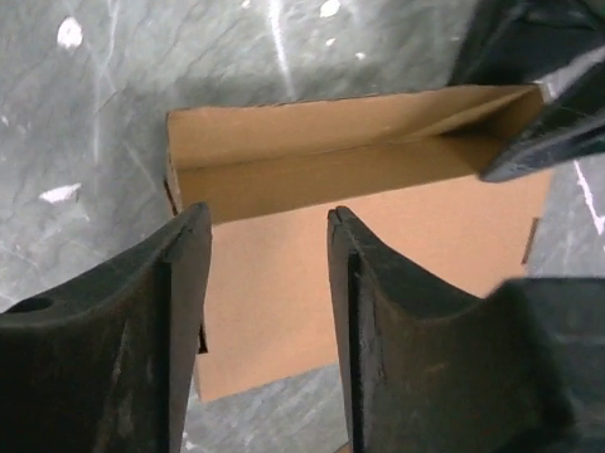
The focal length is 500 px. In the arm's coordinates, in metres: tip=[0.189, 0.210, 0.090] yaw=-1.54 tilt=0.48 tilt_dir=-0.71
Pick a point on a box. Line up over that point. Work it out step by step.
Box: at (397, 157)
Going straight down, the gripper lands at: (224, 112)
Error right in the picture ≈ 0.081 m
Error up in the picture ≈ -0.033 m
Picture right, in the arm's axes = (cos(yaw), sin(yaw)) = (cos(-1.54), sin(-1.54)) = (0.031, -1.000)
Picture up, in the arm's axes = (-sin(yaw), cos(yaw)) = (1.000, 0.031)
Move = error right * picture right + error up * picture up = 0.081 * (0.031, -1.000) + (-0.033) * (1.000, 0.031) = (-0.030, -0.082) m
New position = tip + move = (0.189, 0.210) + (-0.030, -0.082) = (0.159, 0.128) m
Length of the move = sqrt((-0.030)^2 + (-0.082)^2) = 0.087 m
Lined up already (within 0.02 m)? 0.087 >= 0.02, so no
